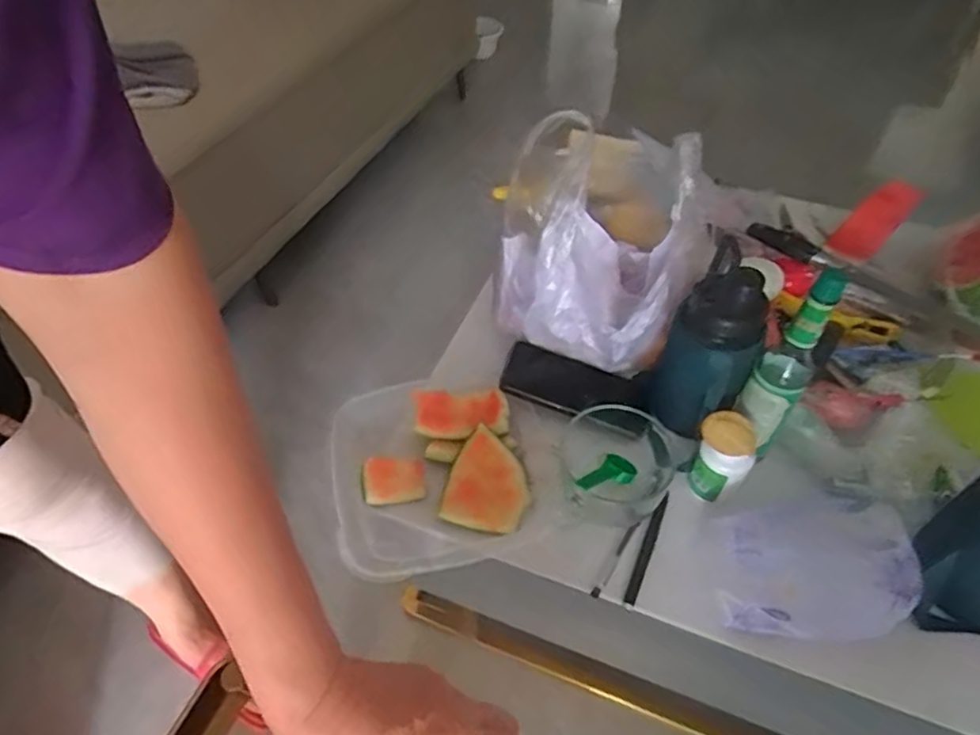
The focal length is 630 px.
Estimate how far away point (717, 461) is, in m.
0.576
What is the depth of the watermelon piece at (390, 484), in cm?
62.2
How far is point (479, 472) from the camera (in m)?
0.602
